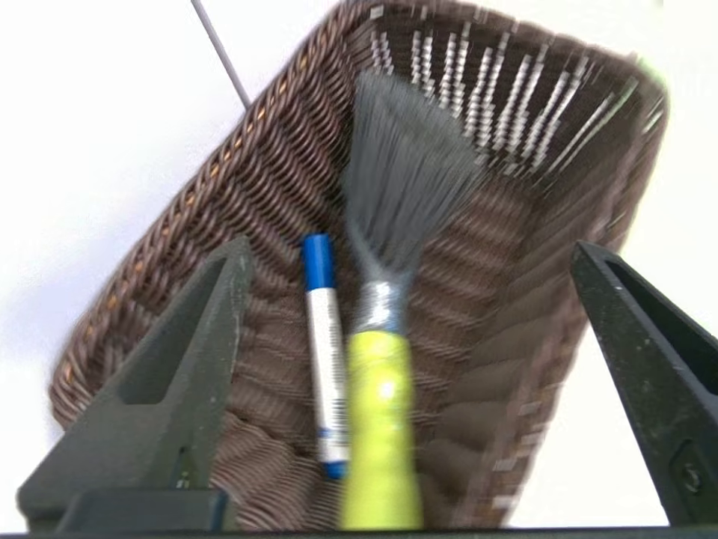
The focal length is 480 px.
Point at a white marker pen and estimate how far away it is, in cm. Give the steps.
Position in the image: (327, 352)
Edge pixels: (316, 235), (336, 480)
Size in pixels = sqrt((336 - 316)**2 + (480 - 235)**2) = 246 px
Actual size ~ 14.5 cm
Distance = focal length * actual size / size in pixels = 480 * 14.5 / 246 = 28.3 cm
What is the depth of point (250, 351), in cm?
30.6
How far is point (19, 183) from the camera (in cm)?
17.9
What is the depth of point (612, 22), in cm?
40.7
